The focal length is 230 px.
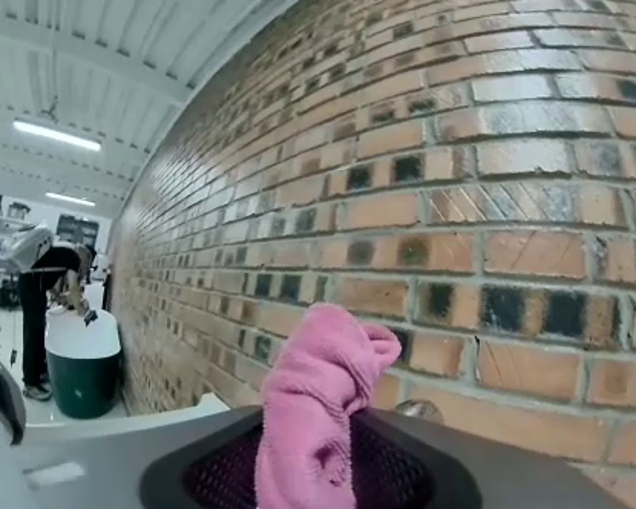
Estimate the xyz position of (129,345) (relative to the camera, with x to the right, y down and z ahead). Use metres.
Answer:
(-1.351, 0.602, 1.287)

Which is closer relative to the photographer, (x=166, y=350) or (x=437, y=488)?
(x=437, y=488)

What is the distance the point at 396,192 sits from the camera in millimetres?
317

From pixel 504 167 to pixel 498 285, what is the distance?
5.49 inches

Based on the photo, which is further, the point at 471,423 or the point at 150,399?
the point at 150,399

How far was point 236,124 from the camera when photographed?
74.5cm

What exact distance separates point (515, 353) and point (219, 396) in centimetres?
58.0

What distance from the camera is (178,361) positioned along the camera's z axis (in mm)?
653

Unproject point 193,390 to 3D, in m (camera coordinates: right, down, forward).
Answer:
(-0.368, 0.388, 0.555)

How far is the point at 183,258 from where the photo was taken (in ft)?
2.543

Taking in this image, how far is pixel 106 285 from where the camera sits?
260.5cm

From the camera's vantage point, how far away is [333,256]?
0.356 metres

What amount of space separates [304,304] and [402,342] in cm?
16.9

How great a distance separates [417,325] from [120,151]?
174.20 inches

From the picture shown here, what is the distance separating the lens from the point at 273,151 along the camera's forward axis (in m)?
0.541

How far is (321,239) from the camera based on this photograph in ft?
1.248

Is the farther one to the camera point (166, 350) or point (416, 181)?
point (166, 350)

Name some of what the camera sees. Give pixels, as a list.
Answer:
- cloth (318, 442)
